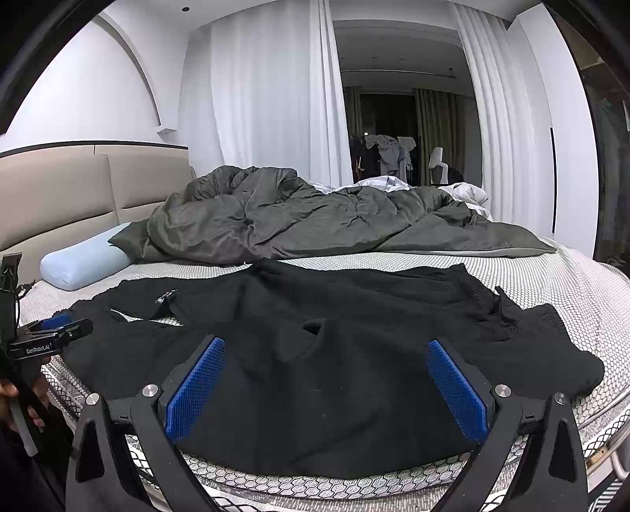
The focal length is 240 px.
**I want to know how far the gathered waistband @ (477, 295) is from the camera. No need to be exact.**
Roughly 317mm from the viewpoint.

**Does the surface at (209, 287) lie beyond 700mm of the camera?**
No.

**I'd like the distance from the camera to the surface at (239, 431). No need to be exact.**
Looks like 146mm.

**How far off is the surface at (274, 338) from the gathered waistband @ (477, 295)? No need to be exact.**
Somewhere around 300mm.

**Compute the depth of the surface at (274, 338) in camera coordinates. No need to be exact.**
The camera is 220mm from the surface at (274, 338).

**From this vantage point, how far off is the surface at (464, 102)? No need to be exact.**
About 3094mm.

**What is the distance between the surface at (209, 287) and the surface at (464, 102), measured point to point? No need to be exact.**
That's roughly 4934mm.

